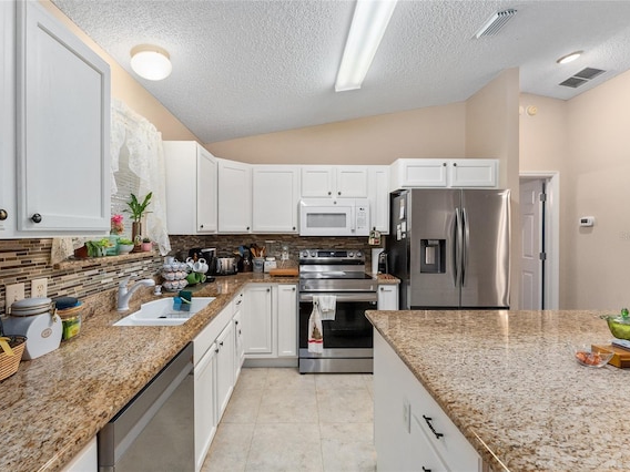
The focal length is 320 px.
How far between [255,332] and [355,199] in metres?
1.69

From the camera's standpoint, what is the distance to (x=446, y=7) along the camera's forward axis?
206 centimetres

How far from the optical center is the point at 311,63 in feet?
7.64

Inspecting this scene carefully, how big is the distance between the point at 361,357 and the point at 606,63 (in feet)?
11.9

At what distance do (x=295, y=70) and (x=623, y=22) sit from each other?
8.35ft

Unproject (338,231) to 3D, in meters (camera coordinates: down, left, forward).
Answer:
(-0.05, -0.25, 3.41)

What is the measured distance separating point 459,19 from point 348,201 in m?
1.75

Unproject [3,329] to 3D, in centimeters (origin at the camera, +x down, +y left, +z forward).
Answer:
(33, 108, 109)

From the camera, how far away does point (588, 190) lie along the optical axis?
3.63m

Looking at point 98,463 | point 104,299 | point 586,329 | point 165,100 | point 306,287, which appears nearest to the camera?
point 98,463

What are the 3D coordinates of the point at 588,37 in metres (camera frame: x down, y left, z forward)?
(-1.63, -2.23, 2.72)

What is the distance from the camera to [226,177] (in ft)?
10.6

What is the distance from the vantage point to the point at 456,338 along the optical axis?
1329mm

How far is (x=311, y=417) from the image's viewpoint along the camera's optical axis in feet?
7.63

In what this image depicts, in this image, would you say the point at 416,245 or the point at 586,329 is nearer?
the point at 586,329

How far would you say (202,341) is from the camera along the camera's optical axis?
1.67 meters

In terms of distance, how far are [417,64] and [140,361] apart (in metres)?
2.91

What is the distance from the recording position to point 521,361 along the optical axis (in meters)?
1.09

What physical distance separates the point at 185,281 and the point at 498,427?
7.35 ft

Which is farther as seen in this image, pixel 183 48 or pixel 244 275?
pixel 244 275

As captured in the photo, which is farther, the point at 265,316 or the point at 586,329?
the point at 265,316

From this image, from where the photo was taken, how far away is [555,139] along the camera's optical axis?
12.9ft

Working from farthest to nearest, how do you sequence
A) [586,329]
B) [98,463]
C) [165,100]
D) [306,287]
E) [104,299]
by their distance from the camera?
[306,287] → [165,100] → [104,299] → [586,329] → [98,463]
